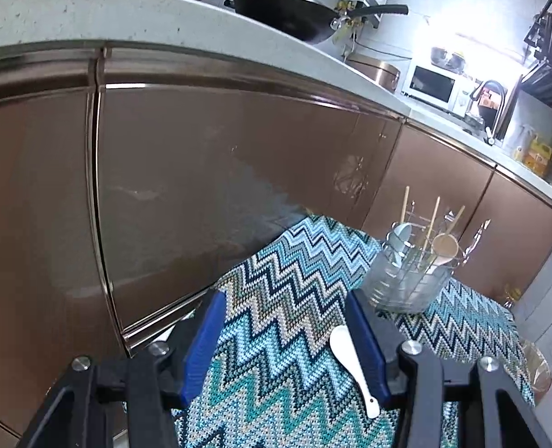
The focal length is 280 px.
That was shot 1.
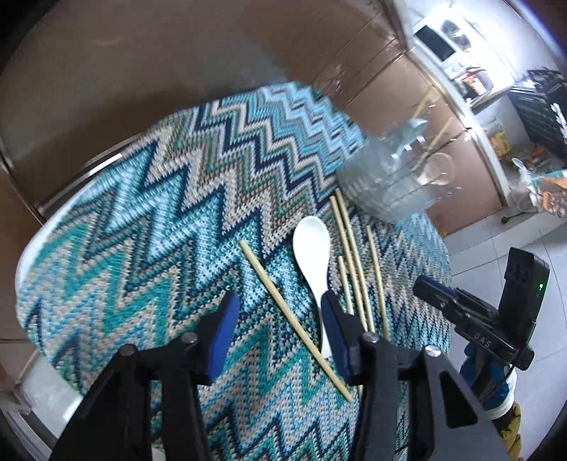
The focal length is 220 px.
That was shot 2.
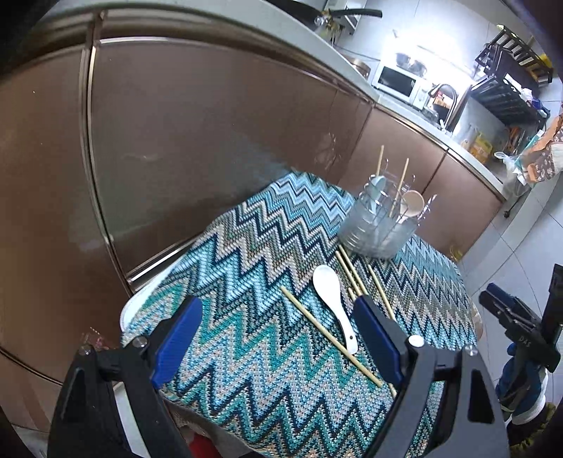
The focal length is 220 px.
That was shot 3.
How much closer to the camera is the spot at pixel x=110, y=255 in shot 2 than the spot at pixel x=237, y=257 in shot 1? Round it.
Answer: 0.35 m
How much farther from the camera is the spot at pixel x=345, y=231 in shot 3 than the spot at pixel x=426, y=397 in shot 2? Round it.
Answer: 0.34 m
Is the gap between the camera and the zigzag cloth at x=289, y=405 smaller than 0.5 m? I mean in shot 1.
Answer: Yes
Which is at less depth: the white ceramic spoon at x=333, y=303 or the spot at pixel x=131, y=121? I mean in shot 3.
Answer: The spot at pixel x=131, y=121
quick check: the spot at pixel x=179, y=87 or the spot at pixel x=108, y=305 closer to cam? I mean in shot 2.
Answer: The spot at pixel x=108, y=305
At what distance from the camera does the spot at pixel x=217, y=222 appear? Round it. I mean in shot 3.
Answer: Approximately 0.33 m
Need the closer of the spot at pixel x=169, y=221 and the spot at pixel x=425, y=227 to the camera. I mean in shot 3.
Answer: The spot at pixel x=169, y=221
